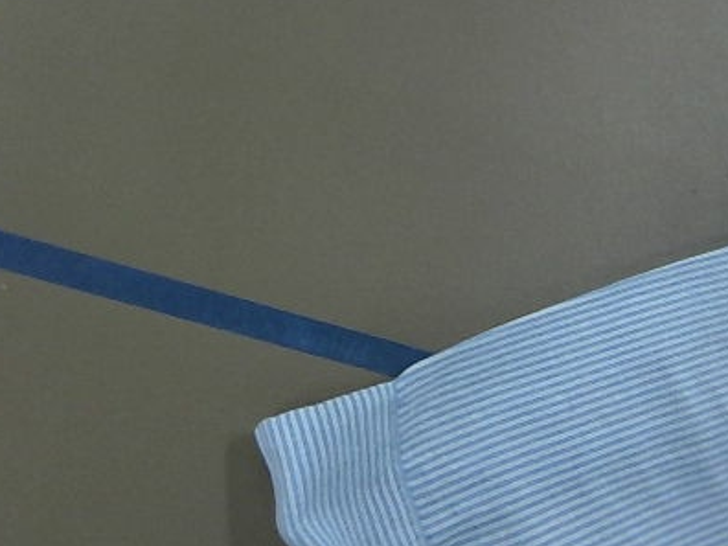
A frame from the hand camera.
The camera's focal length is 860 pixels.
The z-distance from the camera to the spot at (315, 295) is 24 centimeters.
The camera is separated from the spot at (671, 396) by 26 centimeters.
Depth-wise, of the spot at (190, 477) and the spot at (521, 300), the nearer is the spot at (190, 477).
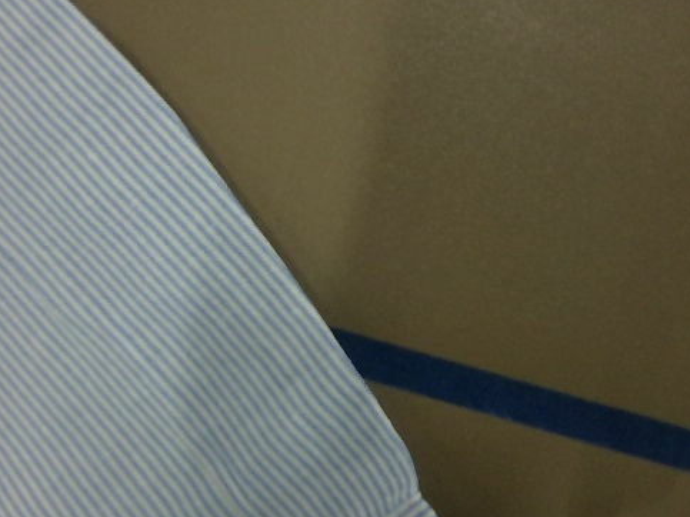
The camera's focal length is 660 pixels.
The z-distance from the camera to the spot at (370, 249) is 16 centimeters.
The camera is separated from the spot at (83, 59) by 16 centimeters.
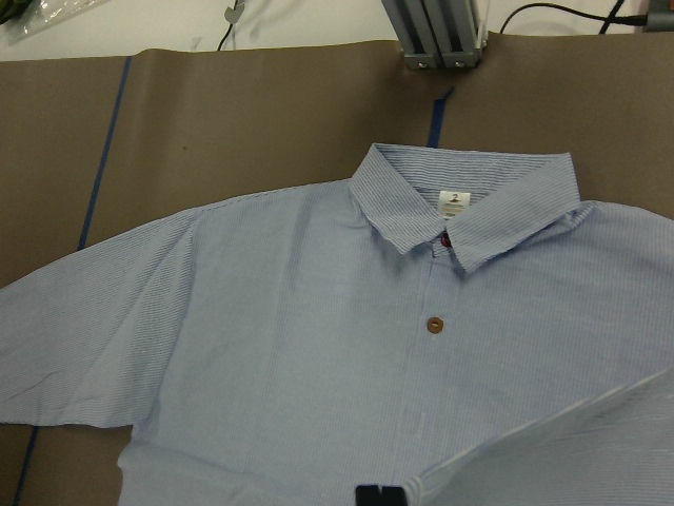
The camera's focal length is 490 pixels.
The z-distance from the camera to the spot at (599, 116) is 38 centimeters.
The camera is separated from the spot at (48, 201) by 61 centimeters.
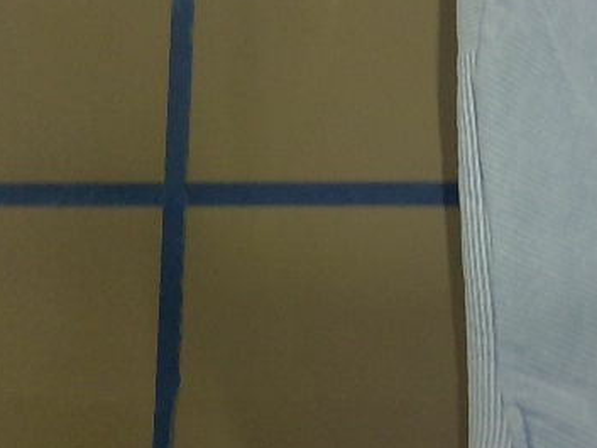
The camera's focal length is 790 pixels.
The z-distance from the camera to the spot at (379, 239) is 32 centimeters.
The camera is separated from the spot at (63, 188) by 33 centimeters.
